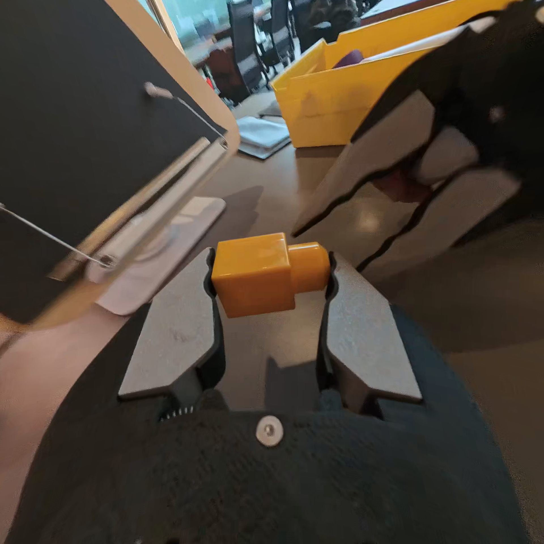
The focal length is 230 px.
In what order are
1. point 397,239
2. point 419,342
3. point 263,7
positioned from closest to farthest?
1. point 419,342
2. point 397,239
3. point 263,7

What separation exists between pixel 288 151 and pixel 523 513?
46.7 centimetres

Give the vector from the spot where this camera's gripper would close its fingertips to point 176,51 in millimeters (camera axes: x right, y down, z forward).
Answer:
(-117, -257, 129)

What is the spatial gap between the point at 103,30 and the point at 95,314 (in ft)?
1.03

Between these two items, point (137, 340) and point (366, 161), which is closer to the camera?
point (137, 340)

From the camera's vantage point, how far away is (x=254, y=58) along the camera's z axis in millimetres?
2363

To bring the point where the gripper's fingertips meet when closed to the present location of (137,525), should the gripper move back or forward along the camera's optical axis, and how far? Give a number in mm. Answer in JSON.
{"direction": "back", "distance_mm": 115}

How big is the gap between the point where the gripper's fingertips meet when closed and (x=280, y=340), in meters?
0.09

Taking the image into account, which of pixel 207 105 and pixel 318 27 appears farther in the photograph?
pixel 318 27

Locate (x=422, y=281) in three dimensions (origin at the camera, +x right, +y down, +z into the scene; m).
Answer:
(0.127, 0.008, 0.193)

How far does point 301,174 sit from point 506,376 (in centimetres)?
32.1

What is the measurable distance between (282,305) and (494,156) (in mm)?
134

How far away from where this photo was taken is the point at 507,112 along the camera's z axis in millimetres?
109

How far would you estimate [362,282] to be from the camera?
103 millimetres

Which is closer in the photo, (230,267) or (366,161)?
(230,267)

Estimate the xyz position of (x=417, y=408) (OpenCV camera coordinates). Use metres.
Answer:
(0.037, 0.035, 0.058)

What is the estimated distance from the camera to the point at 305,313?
0.681 feet

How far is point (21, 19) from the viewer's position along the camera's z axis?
0.639ft

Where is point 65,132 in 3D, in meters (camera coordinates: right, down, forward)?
(-0.178, -0.120, 0.197)

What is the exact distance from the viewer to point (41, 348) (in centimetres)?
28.7

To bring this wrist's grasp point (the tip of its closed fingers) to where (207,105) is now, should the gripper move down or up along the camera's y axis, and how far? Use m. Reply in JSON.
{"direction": "up", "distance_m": 0.200}

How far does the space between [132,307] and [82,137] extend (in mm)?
179

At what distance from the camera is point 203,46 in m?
3.14

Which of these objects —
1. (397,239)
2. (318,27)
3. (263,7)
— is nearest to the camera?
(397,239)

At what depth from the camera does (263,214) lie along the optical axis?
0.32 m

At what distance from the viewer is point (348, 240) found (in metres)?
0.25

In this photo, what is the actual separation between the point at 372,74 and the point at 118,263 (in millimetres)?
350
